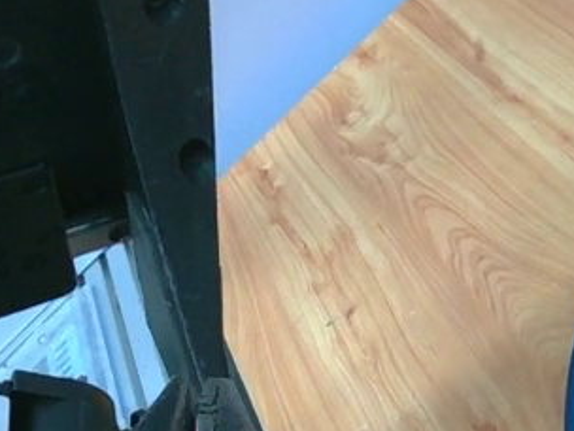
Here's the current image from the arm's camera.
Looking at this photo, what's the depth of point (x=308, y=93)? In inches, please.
Roughly 26.3 inches
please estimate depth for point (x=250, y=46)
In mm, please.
Roughly 675 millimeters
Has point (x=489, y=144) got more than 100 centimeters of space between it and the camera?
No
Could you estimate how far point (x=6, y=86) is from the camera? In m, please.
Roughly 0.164 meters
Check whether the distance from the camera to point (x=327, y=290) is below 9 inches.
No
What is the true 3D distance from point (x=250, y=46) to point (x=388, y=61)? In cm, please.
Roughly 11.8 centimeters
